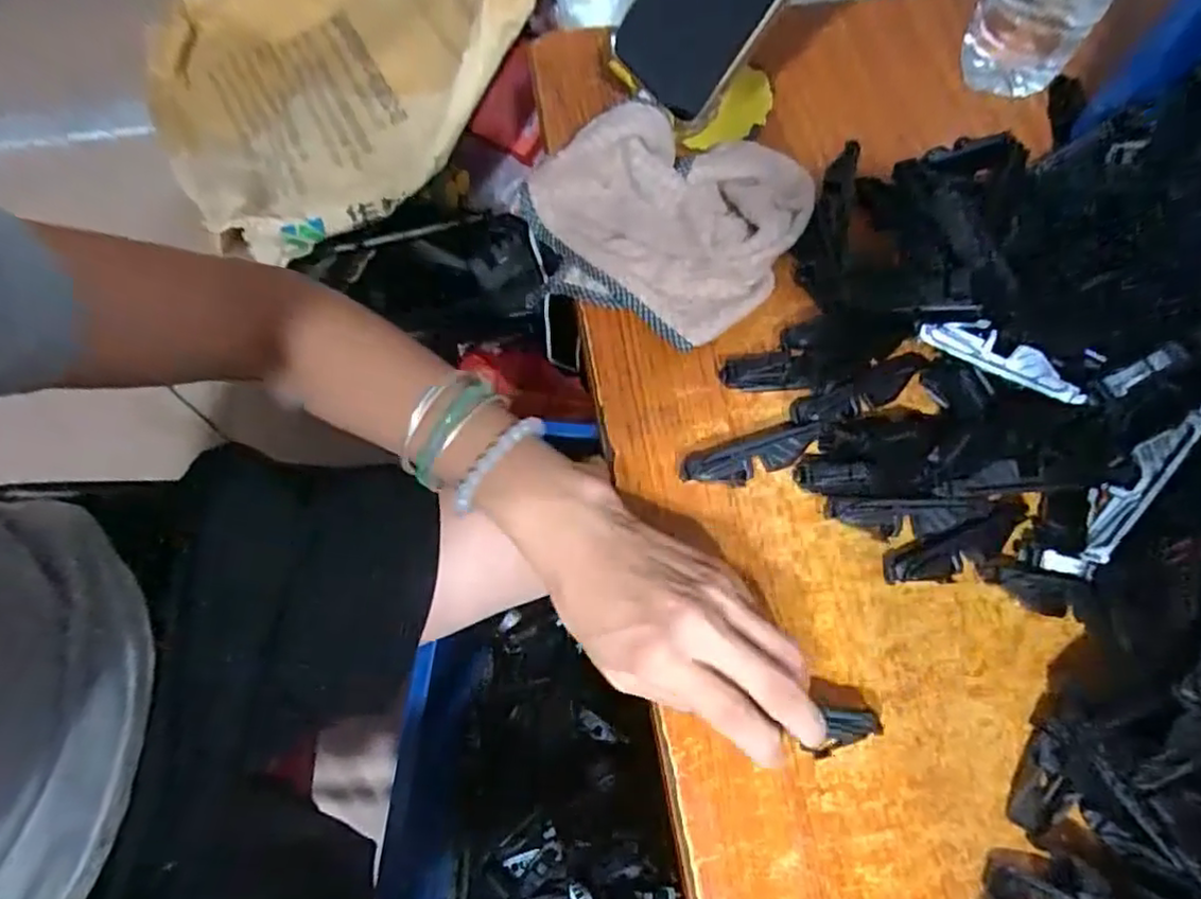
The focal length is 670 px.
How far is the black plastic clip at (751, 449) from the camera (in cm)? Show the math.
Endpoints: (680, 477), (822, 431)
True span: about 7.7 cm
Span in pixels = sqrt((822 - 680)^2 + (477 - 431)^2) = 149 px
Depth = focal length * true span / span in pixels = 670 * 7.7 / 149 = 34.6 cm
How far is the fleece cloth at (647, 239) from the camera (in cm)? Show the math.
Endpoints: (526, 176), (773, 287)
True span: about 15.6 cm
Span in pixels = sqrt((773 - 526)^2 + (287 - 176)^2) = 271 px
Depth = focal length * true span / span in pixels = 670 * 15.6 / 271 = 38.6 cm
